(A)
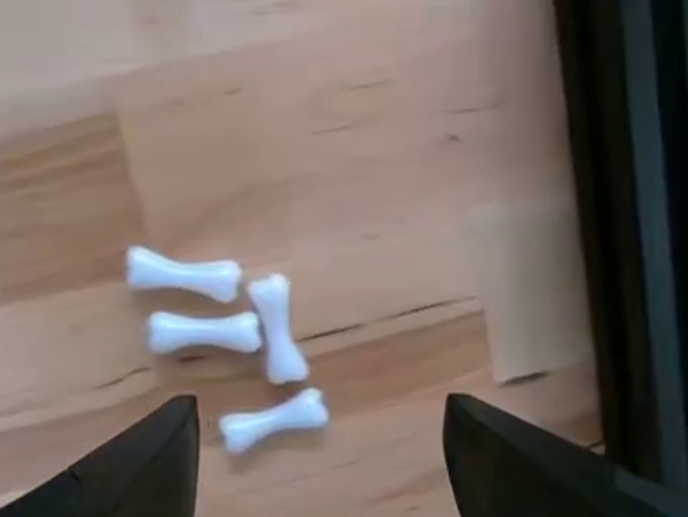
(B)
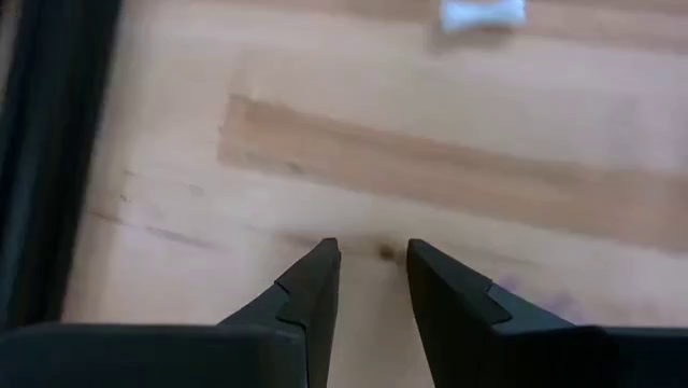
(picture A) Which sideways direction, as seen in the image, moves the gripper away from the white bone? Right
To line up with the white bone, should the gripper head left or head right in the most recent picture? Right
